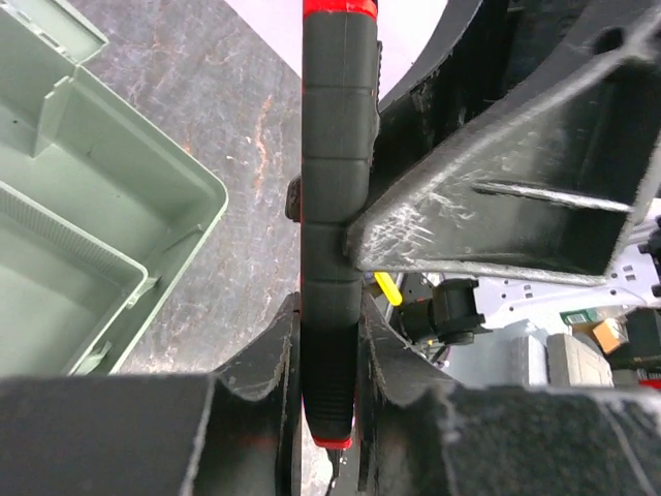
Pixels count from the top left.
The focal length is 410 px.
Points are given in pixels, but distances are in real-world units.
Measured point to point, pixel (332, 16) and pixel (580, 167) are 0.086 m apart.
The estimated depth of pixel (574, 450) from the camera is 0.030 m.
The distance from the camera to pixel (0, 349) comes out to 0.237 m.
Compared with pixel (580, 167), pixel (277, 165) is farther from the lens by 0.467 m.
From the camera's viewpoint, the closer of pixel (298, 119) and pixel (61, 33) is pixel (61, 33).
